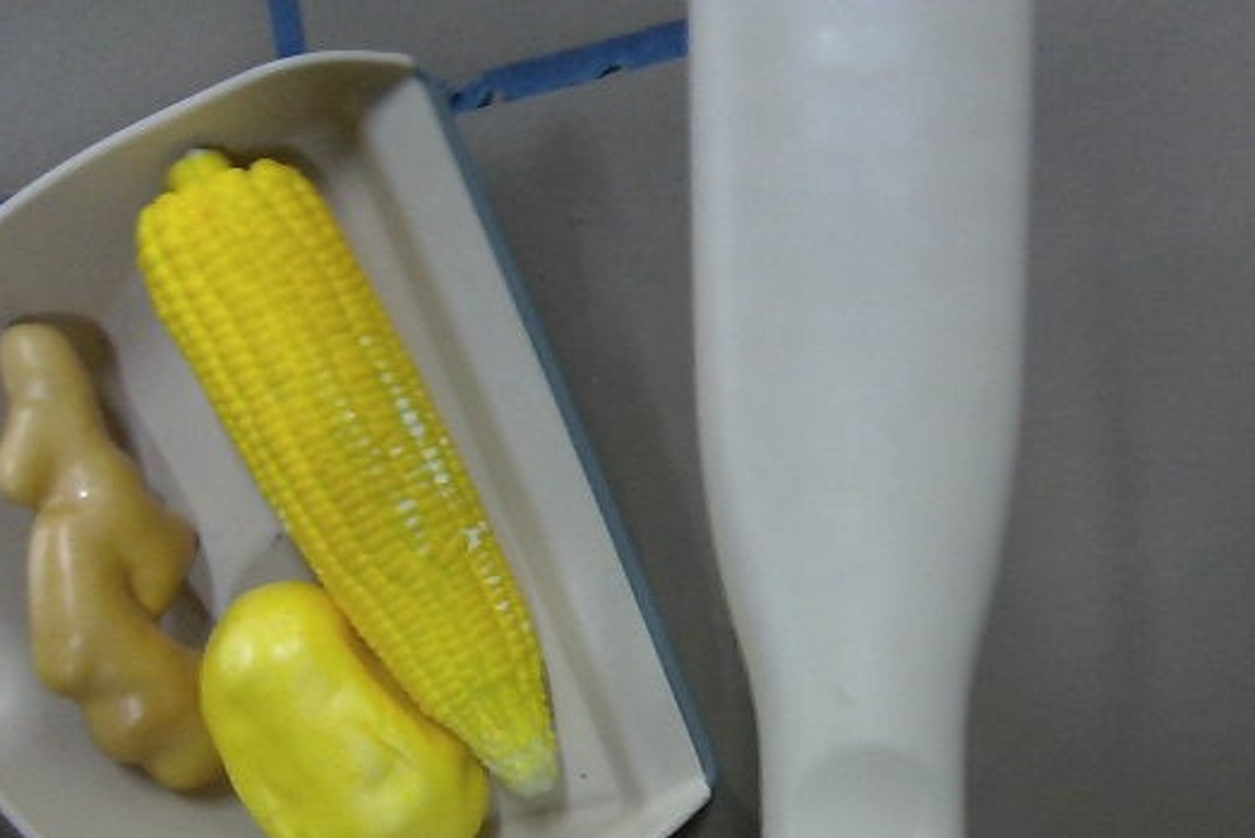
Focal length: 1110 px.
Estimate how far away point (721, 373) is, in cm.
13.2
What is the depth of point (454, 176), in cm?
30.5
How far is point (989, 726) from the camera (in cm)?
31.6
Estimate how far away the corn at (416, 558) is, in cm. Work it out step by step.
True size ≈ 19.6 cm
Edges: (184, 159), (549, 786)
Apparent size = √((549 - 184)² + (786 - 159)²) = 726 px
Depth = focal length · true size / apparent size = 1110 · 19.6 / 726 = 30.0 cm
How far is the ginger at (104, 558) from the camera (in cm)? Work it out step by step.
True size ≈ 13.5 cm
Edges: (52, 328), (156, 782)
Apparent size = √((156 - 52)² + (782 - 328)²) = 466 px
Depth = focal length · true size / apparent size = 1110 · 13.5 / 466 = 32.2 cm
